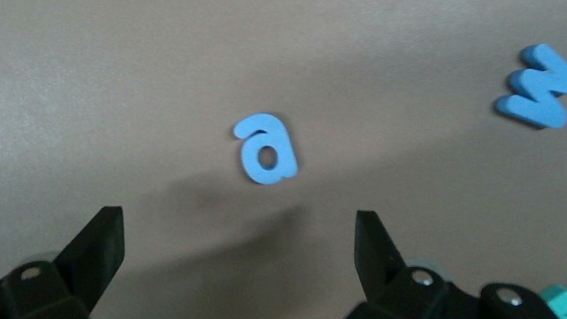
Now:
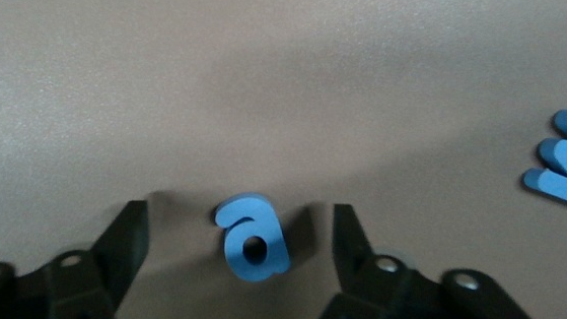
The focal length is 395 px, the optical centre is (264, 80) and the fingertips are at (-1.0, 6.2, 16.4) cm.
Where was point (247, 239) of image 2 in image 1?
[261, 149]
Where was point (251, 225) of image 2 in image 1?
[265, 137]
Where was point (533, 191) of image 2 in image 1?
[504, 115]
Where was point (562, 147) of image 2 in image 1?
[528, 76]
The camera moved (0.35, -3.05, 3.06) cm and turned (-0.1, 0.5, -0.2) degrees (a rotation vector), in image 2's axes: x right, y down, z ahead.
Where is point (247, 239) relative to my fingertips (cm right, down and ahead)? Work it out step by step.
Same point in image 1: (261, 149)
Lens distortion: small
With the camera's turn undone = (261, 149) rotated by (0.1, -0.5, 0.2) degrees = (257, 148)
Parallax in y = 148 - 239 = -91 px
Pixels from centre = 148 - 80 = 68 px
Depth = (focal length · move down - pixels from centre · move ahead) / parallax = (395 · (-3.05) - 68 · 3.06) / (-91) = (-1204.75 - 208.08) / (-91) = -1412.83 / (-91) = 15.5 cm
Right of the camera = (x - centre x) · depth / focal length = (247 - 264) · 15.5 / 395 = -0.7 cm
Down from the camera = (y - centre y) · depth / focal length = (239 - 80) · 15.5 / 395 = 6.2 cm
From the fingertips = (right, down, depth) - fingertips = (-0.7, 6.2, 15.5) - (-1.0, 6.2, 16.4) = (0.3, 0.0, -0.9) cm
Between the fingers? yes
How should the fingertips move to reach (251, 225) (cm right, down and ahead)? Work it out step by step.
Same point in image 1: (265, 137)
Lens distortion: small
With the camera's turn undone = (265, 137) rotated by (0.1, -0.5, 0.2) degrees = (261, 136)
Parallax in y = 136 - 225 = -89 px
Pixels from centre = 136 - 80 = 56 px
Depth = (focal length · move down - pixels from centre · move ahead) / parallax = (395 · (-3.05) - 56 · 3.06) / (-89) = (-1204.75 - 171.36) / (-89) = -1376.11 / (-89) = 15.5 cm
Right of the camera = (x - centre x) · depth / focal length = (251 - 264) · 15.5 / 395 = -0.5 cm
Down from the camera = (y - centre y) · depth / focal length = (225 - 80) · 15.5 / 395 = 5.7 cm
From the fingertips = (right, down, depth) - fingertips = (-0.5, 5.7, 15.5) - (-1.0, 6.2, 16.4) = (0.5, -0.5, -0.9) cm
Between the fingers? yes
